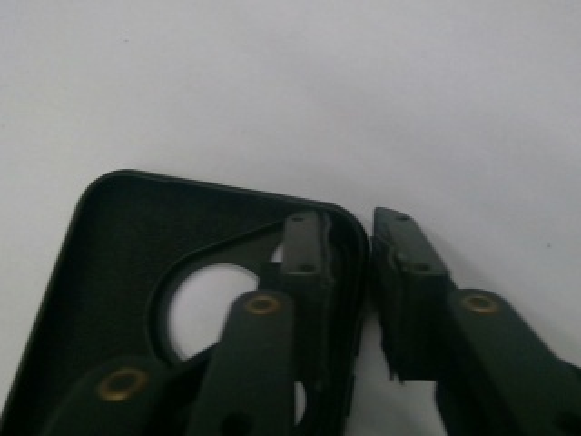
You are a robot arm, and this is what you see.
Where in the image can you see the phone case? (124, 244)
